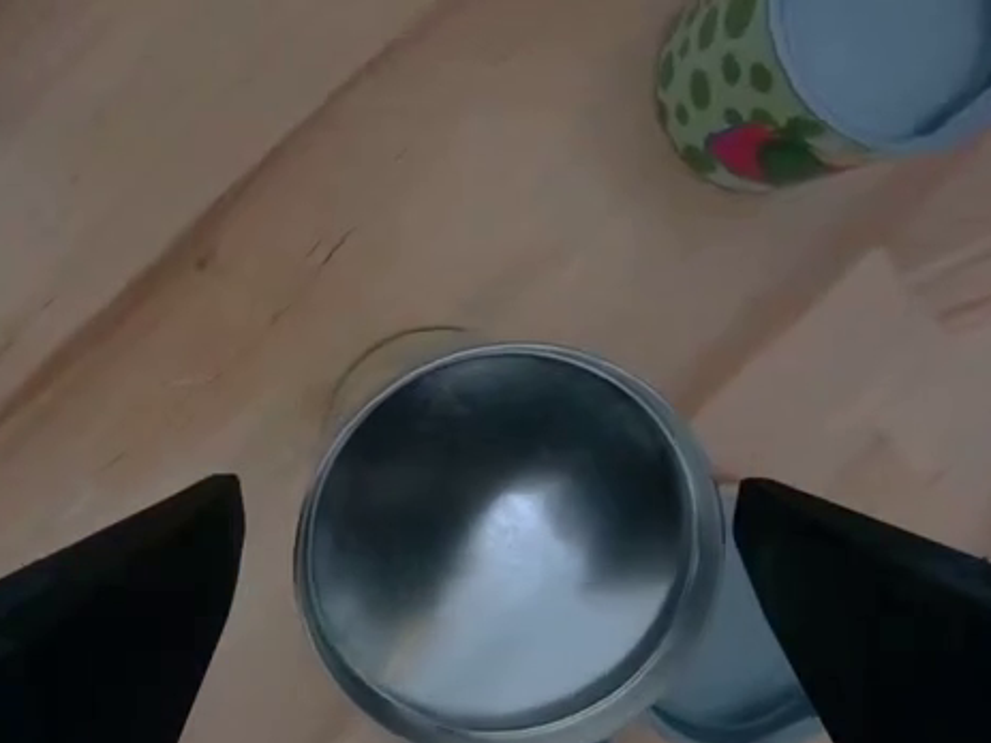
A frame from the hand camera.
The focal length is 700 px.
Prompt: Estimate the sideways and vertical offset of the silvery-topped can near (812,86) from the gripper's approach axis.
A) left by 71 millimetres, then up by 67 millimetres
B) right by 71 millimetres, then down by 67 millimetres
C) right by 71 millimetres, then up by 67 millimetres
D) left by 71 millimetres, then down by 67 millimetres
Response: C

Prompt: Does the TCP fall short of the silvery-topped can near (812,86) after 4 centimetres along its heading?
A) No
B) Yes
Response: B

